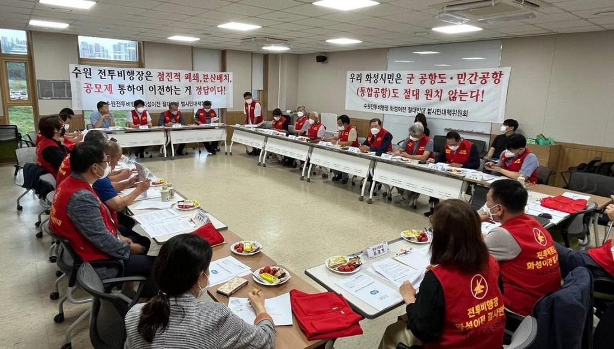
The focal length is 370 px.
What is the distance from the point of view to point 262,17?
205 inches

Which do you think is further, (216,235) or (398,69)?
(398,69)

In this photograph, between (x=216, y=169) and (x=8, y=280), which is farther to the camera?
(x=216, y=169)

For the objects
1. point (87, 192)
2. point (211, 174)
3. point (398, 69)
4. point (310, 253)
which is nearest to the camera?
point (87, 192)

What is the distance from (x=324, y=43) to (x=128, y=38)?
4211mm

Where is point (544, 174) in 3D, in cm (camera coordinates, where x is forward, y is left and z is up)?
(462, -298, 0)

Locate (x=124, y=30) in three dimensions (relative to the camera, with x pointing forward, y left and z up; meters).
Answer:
(6.82, 3.39, 2.67)

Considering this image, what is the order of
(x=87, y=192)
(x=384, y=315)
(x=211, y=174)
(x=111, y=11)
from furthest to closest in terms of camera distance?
(x=211, y=174)
(x=111, y=11)
(x=384, y=315)
(x=87, y=192)

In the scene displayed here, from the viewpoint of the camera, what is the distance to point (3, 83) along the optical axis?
7.20m

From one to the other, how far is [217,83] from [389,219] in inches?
256

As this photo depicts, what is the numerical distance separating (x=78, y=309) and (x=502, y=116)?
679 cm

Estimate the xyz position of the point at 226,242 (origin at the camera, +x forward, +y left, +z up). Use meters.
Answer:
(2.33, 0.51, -0.43)

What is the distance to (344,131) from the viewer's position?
6730 millimetres

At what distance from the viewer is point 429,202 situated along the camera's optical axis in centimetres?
551

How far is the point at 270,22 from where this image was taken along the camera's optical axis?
18.2 ft

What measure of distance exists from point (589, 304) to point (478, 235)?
0.55 m

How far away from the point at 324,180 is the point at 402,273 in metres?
4.78

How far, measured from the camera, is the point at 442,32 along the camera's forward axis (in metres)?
5.85

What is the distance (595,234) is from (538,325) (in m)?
3.11

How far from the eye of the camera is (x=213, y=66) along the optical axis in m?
9.82

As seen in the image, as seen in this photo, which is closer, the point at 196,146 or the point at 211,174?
the point at 211,174

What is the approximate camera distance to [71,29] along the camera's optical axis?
686 cm

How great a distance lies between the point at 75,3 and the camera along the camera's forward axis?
474 centimetres
